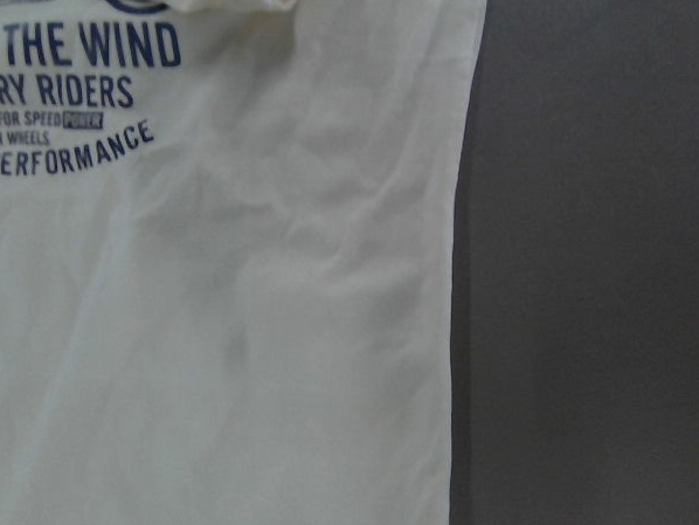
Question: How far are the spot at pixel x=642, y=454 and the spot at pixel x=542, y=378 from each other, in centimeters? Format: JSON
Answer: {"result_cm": 4}

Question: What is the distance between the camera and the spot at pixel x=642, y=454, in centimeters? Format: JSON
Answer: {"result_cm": 19}

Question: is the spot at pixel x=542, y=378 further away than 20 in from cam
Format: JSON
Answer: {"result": false}

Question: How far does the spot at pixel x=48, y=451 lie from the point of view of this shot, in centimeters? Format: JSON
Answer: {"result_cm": 23}

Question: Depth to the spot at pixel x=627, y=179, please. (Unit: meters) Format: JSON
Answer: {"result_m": 0.19}

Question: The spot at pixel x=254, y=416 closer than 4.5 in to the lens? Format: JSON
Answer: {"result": false}

